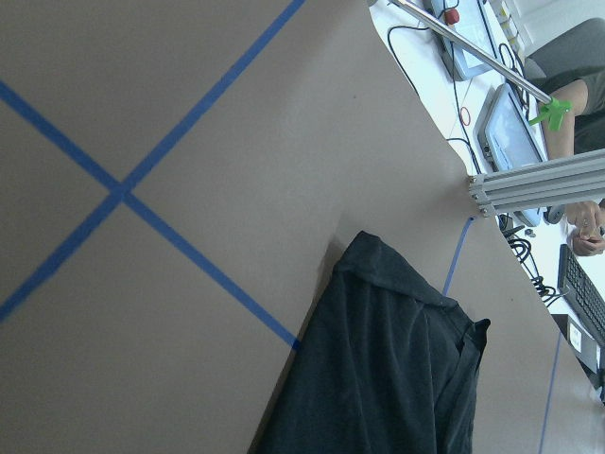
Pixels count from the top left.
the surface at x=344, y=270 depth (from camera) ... 18in
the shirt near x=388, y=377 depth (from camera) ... 19in
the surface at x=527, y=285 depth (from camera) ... 32in
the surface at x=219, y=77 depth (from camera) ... 15in
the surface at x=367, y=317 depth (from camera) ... 18in
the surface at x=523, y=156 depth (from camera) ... 42in
